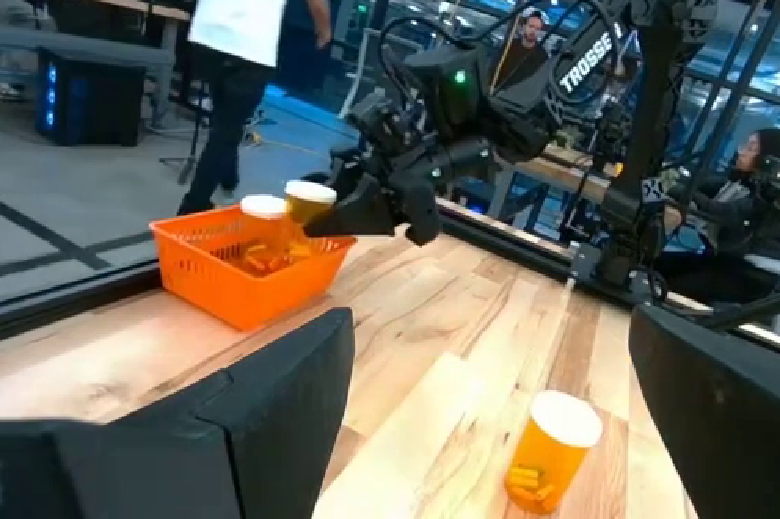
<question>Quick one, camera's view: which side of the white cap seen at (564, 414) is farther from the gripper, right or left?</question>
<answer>Right.</answer>
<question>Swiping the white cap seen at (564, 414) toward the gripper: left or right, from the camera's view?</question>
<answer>Left.</answer>
